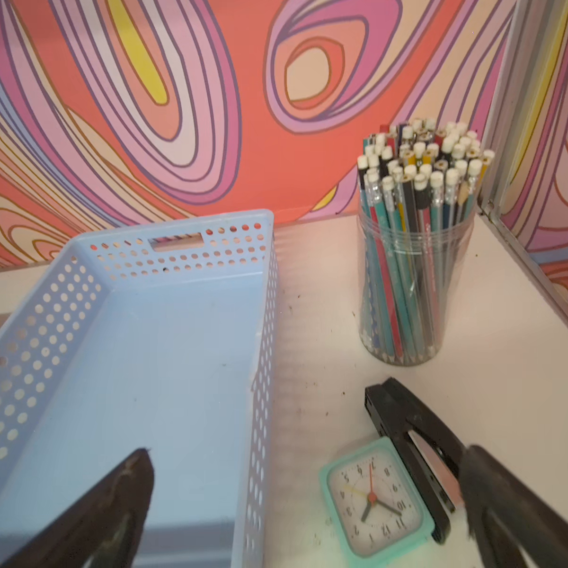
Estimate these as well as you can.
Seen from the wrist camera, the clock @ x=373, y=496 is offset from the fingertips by 42 millimetres to the right.
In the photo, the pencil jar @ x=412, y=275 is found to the right of the gripper.
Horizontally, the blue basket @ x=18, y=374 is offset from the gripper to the left.
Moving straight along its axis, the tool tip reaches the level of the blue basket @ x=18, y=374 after 168 millimetres.
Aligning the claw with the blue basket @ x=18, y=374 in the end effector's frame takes 278 millimetres to the left and 119 millimetres down.
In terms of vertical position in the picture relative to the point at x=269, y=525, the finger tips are further up.
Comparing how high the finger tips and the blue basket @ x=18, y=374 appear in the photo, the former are lower.
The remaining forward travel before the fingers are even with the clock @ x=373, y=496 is 72 millimetres.
